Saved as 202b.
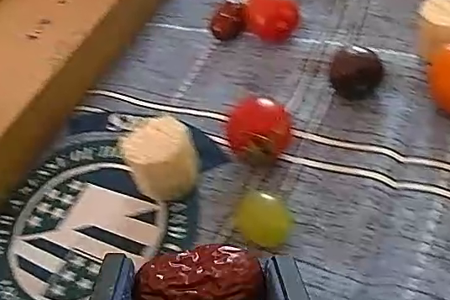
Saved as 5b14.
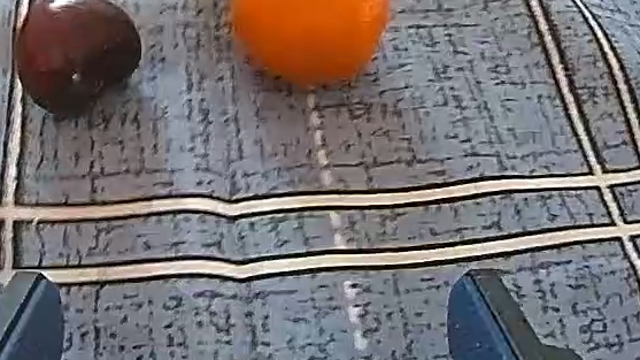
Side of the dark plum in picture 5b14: left.
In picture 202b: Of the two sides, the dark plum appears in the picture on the right.
